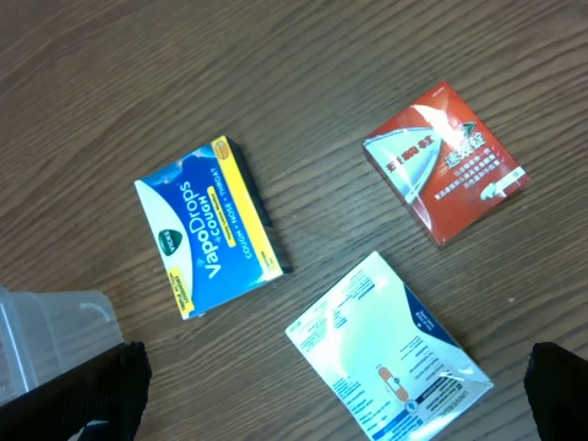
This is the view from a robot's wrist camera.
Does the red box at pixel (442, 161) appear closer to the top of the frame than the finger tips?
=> Yes.
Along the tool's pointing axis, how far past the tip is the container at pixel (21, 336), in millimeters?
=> 106 millimeters ahead.
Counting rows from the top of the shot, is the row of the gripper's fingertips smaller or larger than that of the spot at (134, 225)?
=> The row number is larger for the gripper's fingertips.
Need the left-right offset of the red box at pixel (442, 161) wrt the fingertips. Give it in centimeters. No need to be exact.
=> Roughly 7 centimeters right for the red box at pixel (442, 161).
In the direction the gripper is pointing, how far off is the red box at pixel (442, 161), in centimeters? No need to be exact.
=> About 18 centimeters along the axis.
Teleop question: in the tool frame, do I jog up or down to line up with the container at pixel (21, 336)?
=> In the end effector's frame, the vertical direction toward the container at pixel (21, 336) is down.
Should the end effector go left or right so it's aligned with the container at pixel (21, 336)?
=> Left!
